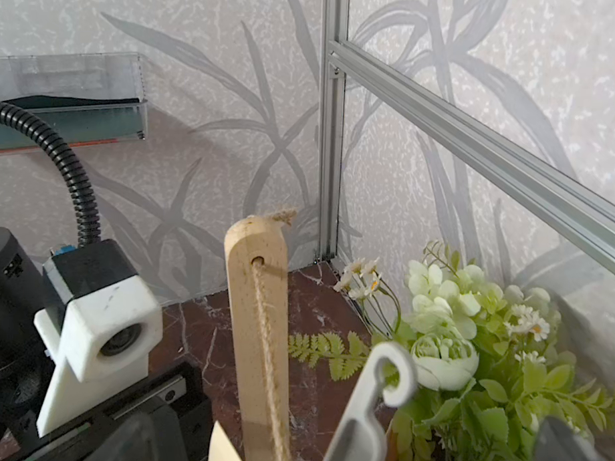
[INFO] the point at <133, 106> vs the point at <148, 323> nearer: point at <148, 323>
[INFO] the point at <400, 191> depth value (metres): 0.657
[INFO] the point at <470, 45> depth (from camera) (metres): 0.459
